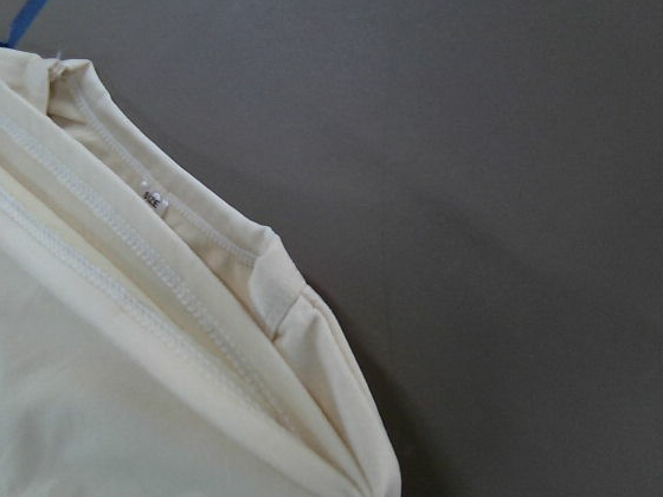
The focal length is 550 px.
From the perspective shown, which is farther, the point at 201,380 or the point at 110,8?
the point at 110,8

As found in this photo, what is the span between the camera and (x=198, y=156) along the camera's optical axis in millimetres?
244

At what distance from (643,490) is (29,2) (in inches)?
13.58

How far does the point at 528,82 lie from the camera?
21.4 cm

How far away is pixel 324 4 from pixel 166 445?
190mm

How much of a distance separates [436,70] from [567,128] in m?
0.056

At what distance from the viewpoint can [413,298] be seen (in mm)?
217

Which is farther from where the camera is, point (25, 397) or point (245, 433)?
point (25, 397)

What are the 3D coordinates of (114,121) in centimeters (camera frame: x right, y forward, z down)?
(-9.8, 24.6, -5.8)

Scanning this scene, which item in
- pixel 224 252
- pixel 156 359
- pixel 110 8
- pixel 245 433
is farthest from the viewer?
pixel 110 8

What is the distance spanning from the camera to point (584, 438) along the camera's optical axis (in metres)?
0.201

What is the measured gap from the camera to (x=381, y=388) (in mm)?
218

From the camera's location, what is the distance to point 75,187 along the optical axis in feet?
0.744

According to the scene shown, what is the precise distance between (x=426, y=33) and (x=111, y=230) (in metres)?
0.150

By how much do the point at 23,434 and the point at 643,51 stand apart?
30.7cm

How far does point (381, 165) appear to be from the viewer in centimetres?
22.4

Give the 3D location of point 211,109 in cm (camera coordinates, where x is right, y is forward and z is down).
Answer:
(-5.4, 24.4, -6.2)

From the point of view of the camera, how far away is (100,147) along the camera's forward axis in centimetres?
24.5

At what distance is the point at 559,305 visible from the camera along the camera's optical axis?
0.674 feet

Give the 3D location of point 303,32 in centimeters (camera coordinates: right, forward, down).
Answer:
(-1.2, 23.6, -9.3)

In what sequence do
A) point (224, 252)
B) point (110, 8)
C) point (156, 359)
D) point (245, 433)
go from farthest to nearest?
point (110, 8), point (224, 252), point (156, 359), point (245, 433)

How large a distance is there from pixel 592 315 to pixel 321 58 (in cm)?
14.9

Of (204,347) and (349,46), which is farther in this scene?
(349,46)
